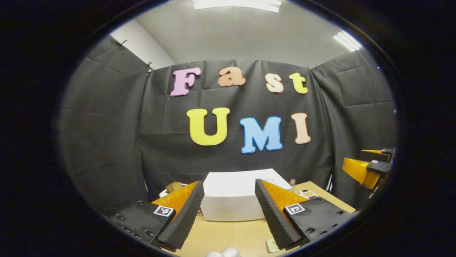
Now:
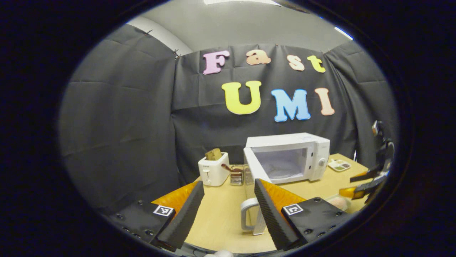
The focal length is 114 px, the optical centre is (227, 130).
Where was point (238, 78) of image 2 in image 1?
[205, 103]
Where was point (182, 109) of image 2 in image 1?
[147, 135]
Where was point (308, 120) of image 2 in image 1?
[279, 149]
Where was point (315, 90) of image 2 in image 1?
[292, 115]
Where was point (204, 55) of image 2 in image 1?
[175, 72]
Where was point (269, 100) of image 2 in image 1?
[237, 130]
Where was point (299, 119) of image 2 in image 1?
[269, 149]
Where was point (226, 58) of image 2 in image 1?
[196, 76]
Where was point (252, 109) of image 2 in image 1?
[217, 140]
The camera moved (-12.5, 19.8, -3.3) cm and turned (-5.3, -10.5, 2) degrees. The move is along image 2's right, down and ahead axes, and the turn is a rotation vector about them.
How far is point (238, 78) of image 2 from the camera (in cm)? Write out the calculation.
In image 1: (205, 103)
Lens distortion: too large to triangulate
Depth by eye ~ 95.8 cm
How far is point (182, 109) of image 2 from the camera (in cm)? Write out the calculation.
In image 1: (147, 135)
Lens distortion: too large to triangulate
Depth by eye ~ 94.2 cm
